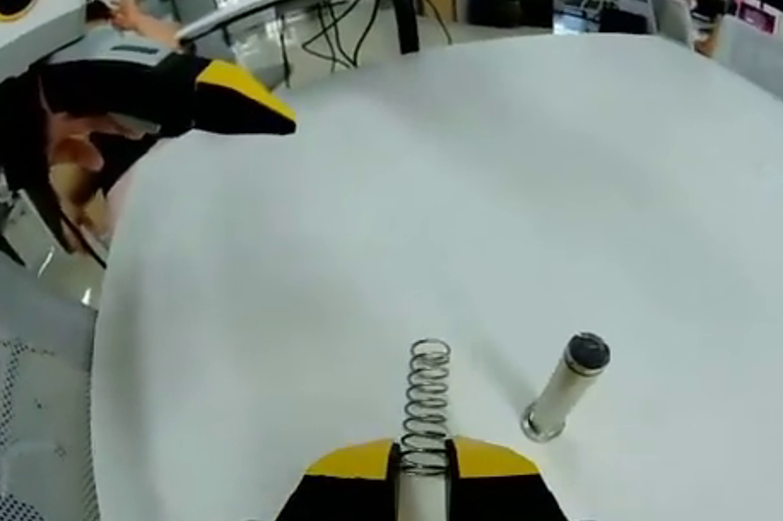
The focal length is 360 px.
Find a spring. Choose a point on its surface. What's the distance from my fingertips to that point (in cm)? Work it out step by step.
Where the fingertips would meet: at (420, 450), depth ≈ 12.5 cm
Spring: at (426, 383), depth ≈ 13.7 cm
Forward = object depth - fingertip depth = 13.7 - 12.5 = 1.2 cm
Right of the fingertips ≈ 0.2 cm
Down from the fingertips ≈ -2.4 cm
Straight-line distance = √(forward² + right² + down²) = √(1.2² + 0.2² + (-2.4)²) = 2.7 cm
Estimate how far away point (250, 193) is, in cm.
24.1
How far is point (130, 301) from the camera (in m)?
0.185
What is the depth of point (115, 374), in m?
0.149
